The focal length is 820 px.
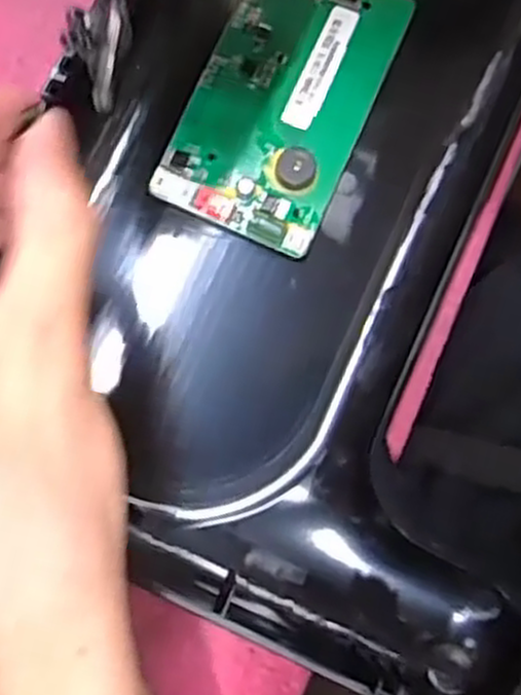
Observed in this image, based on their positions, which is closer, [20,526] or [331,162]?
[20,526]

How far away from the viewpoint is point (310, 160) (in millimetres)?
284

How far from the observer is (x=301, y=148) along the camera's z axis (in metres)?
0.288

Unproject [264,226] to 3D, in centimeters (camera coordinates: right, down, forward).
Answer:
(0.1, -4.2, 28.1)

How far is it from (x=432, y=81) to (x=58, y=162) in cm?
27.4

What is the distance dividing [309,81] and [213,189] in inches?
2.16

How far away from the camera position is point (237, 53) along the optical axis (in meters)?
0.293

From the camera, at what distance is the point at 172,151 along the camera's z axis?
0.944 ft

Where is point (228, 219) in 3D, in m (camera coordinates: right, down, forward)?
(-0.011, -0.045, 0.286)

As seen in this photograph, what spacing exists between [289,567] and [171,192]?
0.133m

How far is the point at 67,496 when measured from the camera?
162mm

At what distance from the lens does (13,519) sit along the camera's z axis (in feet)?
0.510

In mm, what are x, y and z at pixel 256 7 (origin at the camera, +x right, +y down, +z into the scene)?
(-2, -125, 297)

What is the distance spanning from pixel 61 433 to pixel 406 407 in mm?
157

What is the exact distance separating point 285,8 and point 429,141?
130 mm

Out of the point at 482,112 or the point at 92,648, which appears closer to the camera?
the point at 92,648

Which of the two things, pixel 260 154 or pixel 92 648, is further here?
pixel 260 154

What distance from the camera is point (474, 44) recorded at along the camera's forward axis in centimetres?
39.5

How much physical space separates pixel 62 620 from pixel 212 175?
0.170 m

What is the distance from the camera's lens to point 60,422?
0.163 metres

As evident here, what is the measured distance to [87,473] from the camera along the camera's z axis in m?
0.166
